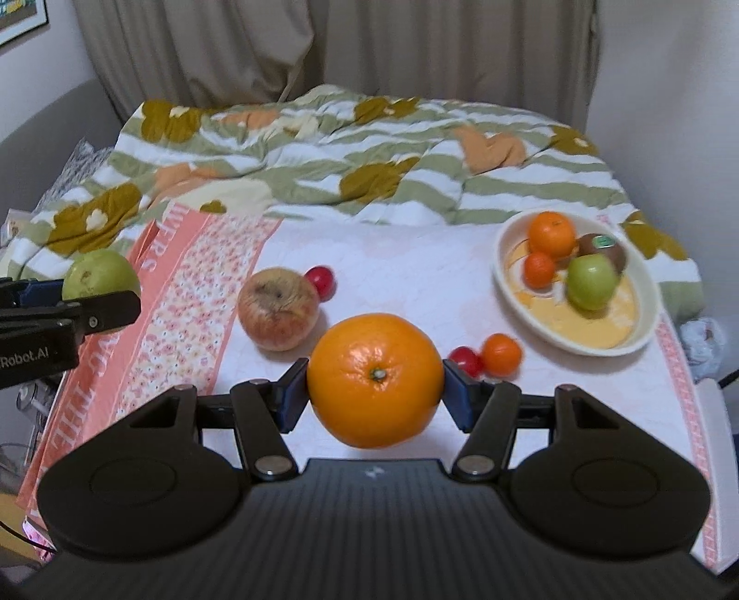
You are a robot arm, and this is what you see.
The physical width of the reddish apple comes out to 2.7 inches.
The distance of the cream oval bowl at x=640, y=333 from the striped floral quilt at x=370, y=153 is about 30.7 inches.
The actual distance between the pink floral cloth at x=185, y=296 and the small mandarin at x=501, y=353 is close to 13.0 inches.
